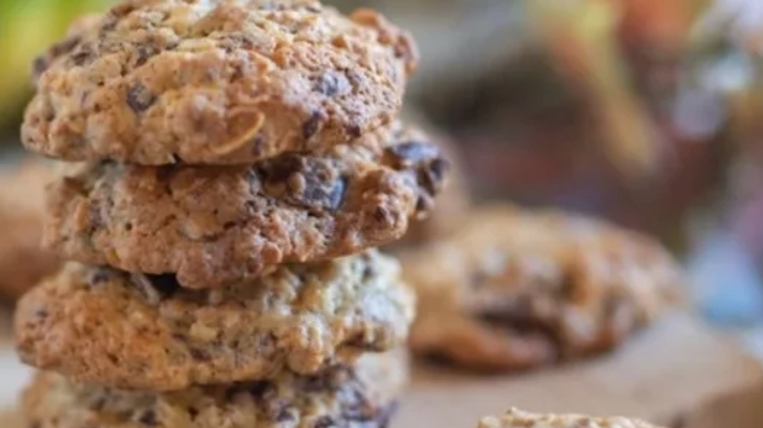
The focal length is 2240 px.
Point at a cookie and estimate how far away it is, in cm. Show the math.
Location: (246, 211)
Endpoints: (46, 234), (440, 187)
Span in the image = √((440 - 46)² + (234 - 187)²) = 397 px
Real span ≈ 6.8 cm
Depth = focal length × real span / span in the image = 2240 × 6.8 / 397 = 38.4 cm
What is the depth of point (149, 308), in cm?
39.4
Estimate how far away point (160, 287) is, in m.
0.398
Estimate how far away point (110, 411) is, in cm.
40.5
